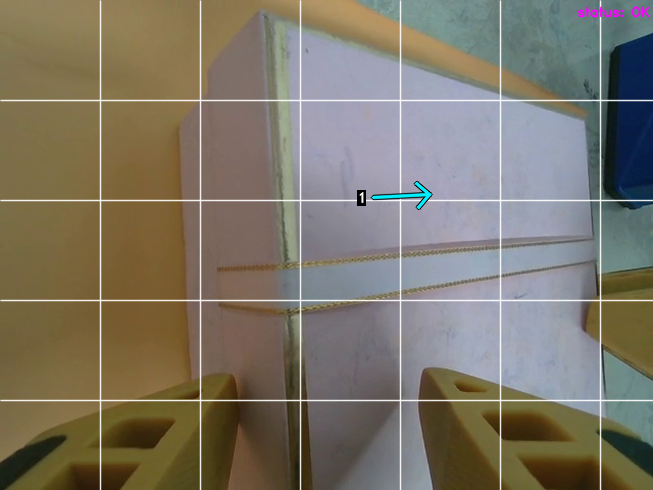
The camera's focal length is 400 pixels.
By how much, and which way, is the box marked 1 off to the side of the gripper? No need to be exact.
right: 1 inch

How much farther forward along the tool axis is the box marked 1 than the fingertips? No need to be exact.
1 inch

